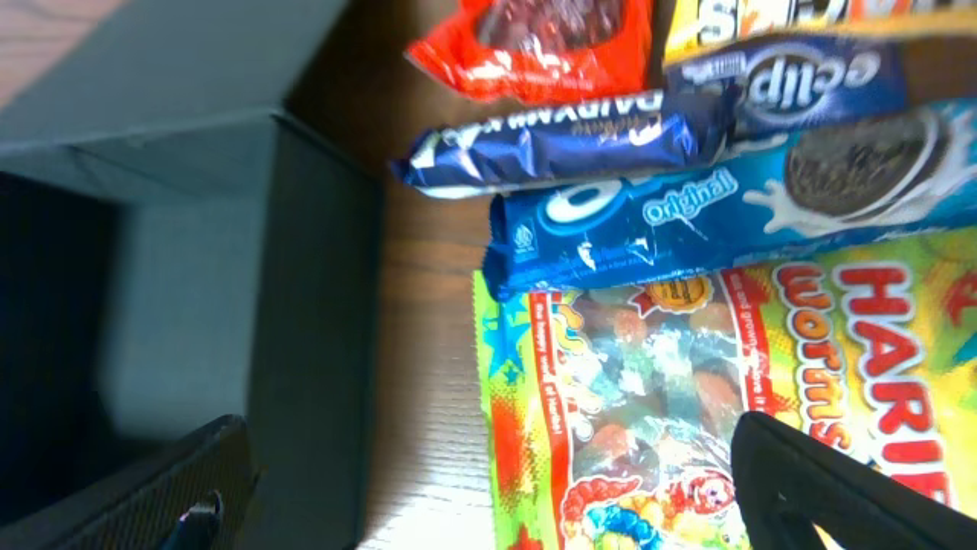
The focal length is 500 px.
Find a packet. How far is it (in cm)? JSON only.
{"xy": [551, 52], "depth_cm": 21.6}
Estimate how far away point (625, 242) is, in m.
0.180
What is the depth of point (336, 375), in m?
0.215
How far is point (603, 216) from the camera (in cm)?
18.2
